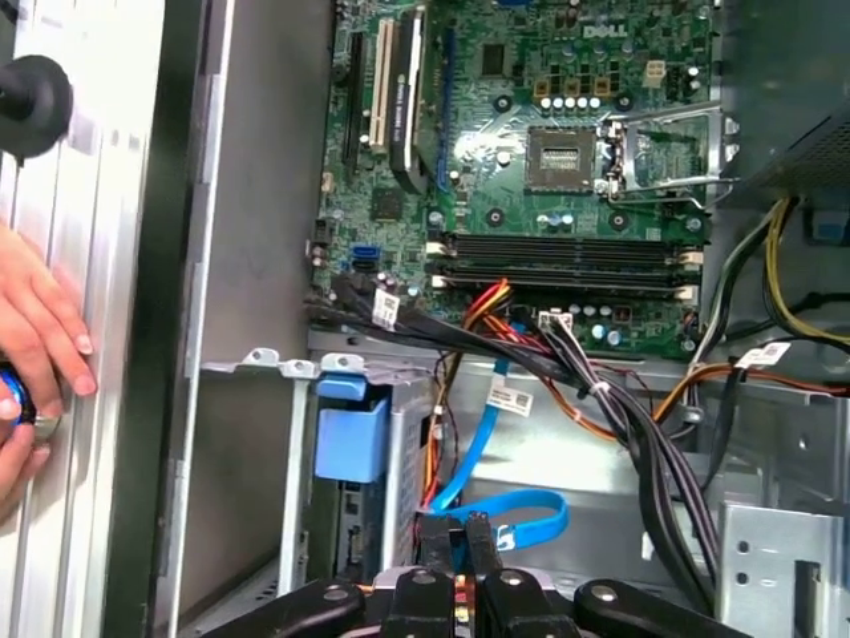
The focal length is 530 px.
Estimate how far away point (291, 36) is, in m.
0.294
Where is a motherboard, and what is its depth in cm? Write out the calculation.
Location: (511, 142)
Edge pixels: (323, 170), (699, 179)
Size in pixels = √((699 - 323)² + (179 - 170)²) = 376 px
True size ≈ 23.3 cm
Depth = focal length · true size / size in pixels = 530 · 23.3 / 376 = 32.8 cm
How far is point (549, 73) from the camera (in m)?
0.332
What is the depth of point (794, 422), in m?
0.195
